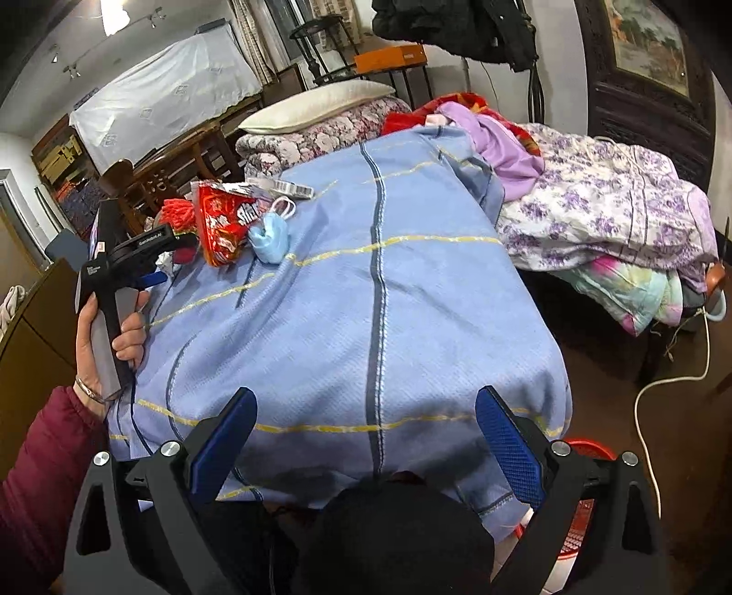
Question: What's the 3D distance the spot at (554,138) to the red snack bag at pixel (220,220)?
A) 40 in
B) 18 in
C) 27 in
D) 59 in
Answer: A

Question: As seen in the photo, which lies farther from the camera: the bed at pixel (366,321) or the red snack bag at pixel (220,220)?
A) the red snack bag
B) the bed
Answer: A

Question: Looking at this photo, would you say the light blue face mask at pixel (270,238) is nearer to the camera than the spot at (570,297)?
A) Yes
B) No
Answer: A

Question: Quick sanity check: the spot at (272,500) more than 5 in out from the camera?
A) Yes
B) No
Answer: A

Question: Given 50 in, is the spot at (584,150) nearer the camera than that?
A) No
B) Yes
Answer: B

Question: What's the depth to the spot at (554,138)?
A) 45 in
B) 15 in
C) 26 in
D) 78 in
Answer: C

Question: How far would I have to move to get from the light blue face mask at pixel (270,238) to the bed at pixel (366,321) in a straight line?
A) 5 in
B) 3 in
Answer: A

